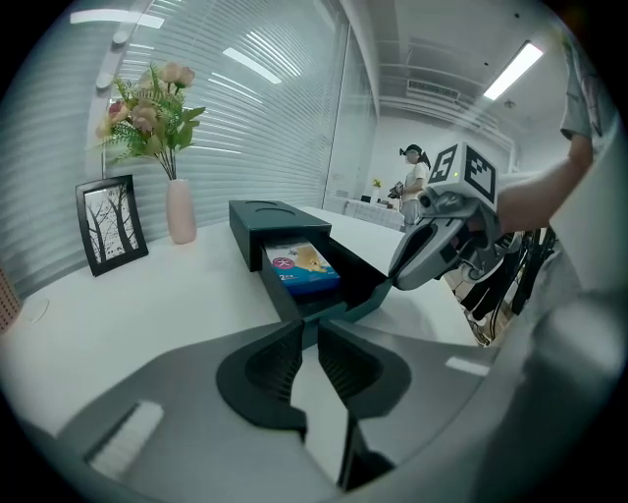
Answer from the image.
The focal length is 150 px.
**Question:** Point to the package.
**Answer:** 301,266

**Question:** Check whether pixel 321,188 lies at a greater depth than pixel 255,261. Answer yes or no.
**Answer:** Yes

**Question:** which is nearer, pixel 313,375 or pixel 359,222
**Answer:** Pixel 313,375

